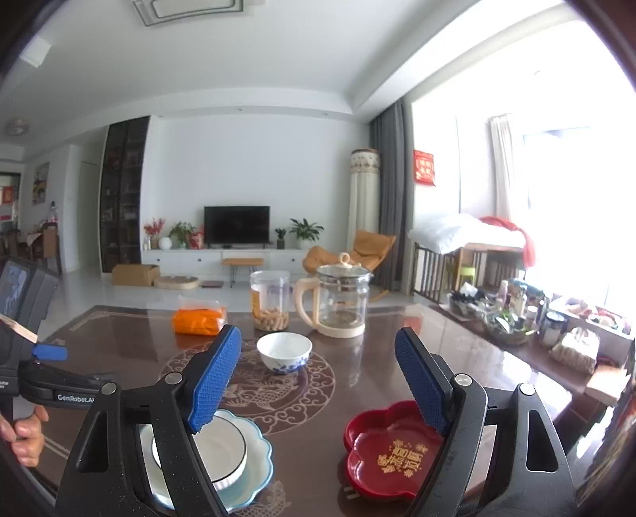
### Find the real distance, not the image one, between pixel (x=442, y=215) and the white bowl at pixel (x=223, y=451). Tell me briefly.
Somewhere around 3.00 metres.

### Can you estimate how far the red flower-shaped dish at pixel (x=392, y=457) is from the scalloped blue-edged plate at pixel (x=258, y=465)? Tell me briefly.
Roughly 0.17 metres.

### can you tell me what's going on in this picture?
two black gripper arms with blue pads reach over a shiny brown table holding dishes and a glass pitcher, with a bright living room behind it.

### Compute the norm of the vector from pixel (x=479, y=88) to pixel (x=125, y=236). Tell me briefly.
roughly 4.85 metres

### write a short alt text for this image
a gripper's view of a glossy table with bowls, a red dish and a glass pitcher in a sunlit living room.

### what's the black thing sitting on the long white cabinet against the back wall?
it's a flat-screen tv.

